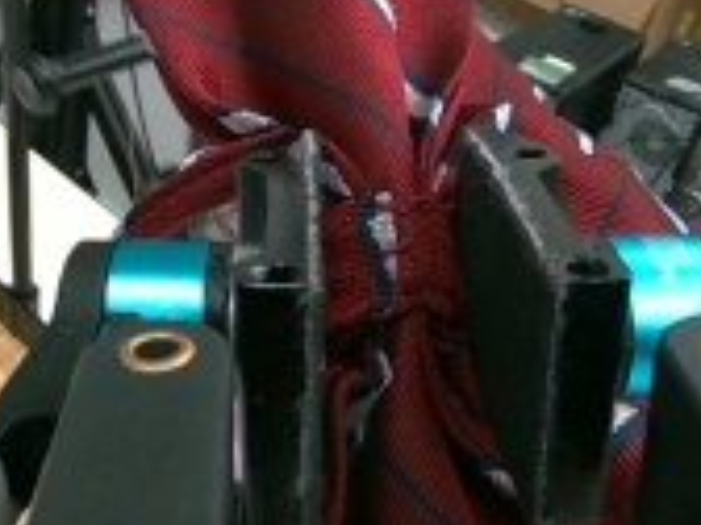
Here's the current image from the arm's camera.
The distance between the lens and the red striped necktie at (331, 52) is 11 cm.
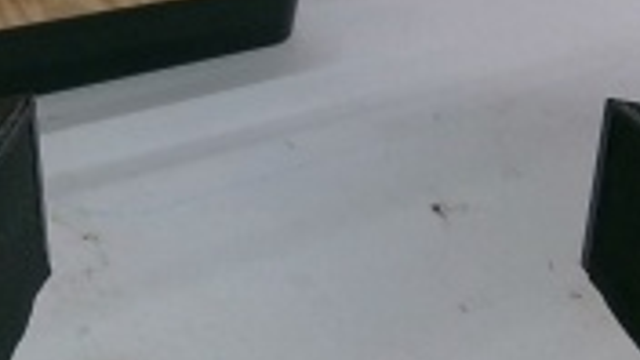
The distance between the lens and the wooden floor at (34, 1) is 33 cm.
